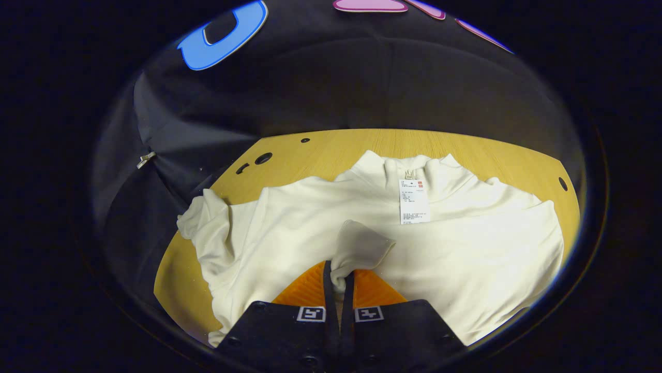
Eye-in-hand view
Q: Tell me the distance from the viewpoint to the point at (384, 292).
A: ~3.2 inches
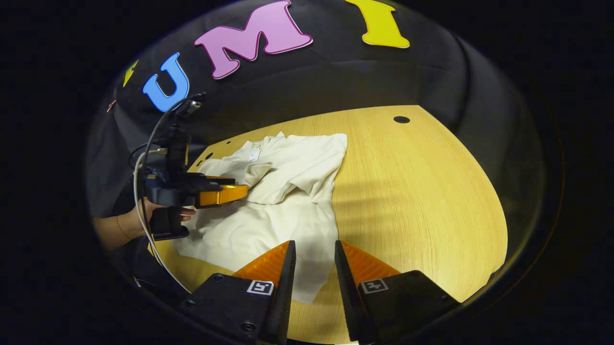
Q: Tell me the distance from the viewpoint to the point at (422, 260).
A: ~5.7 inches
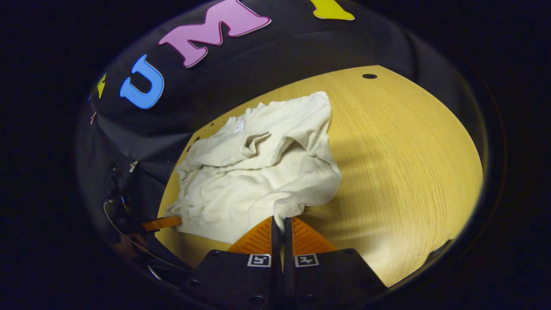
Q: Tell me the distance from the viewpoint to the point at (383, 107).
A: ~8.7 inches
